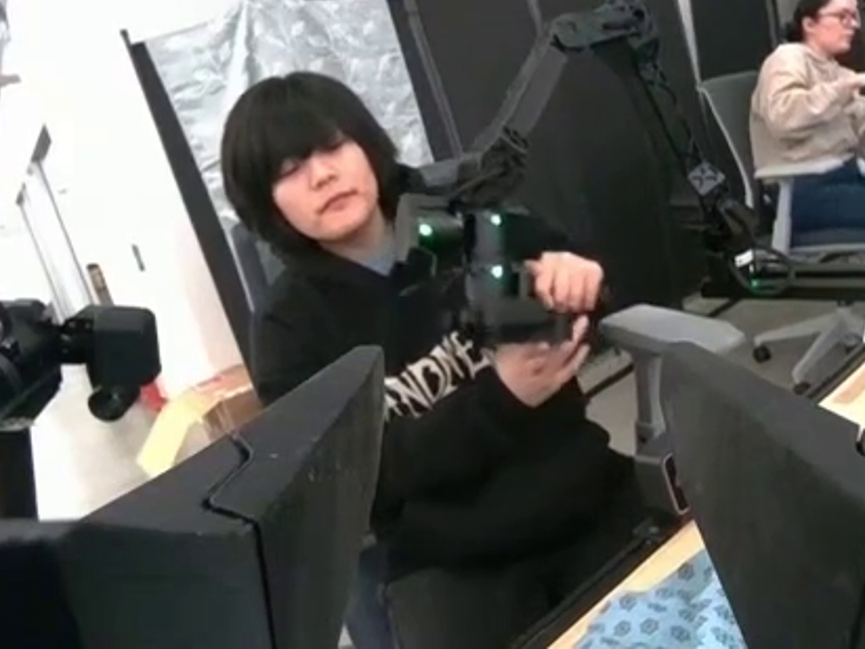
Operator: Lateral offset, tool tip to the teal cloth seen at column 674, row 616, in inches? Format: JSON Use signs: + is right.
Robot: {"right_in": 3.9}
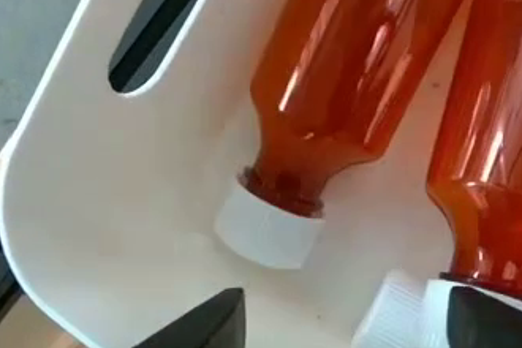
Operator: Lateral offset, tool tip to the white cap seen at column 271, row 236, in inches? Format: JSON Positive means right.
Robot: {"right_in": -0.7}
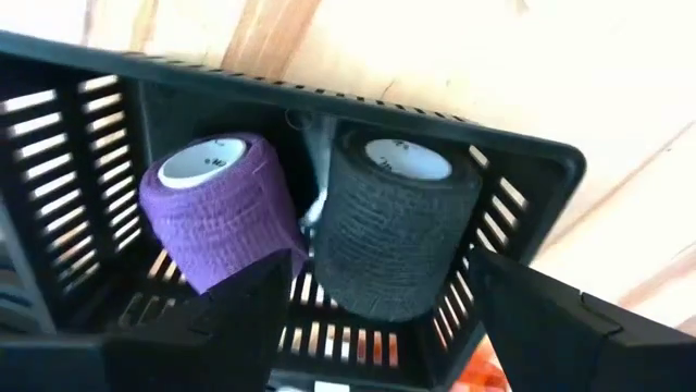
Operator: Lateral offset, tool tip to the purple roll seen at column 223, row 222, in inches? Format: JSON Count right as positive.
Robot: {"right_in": -2.0}
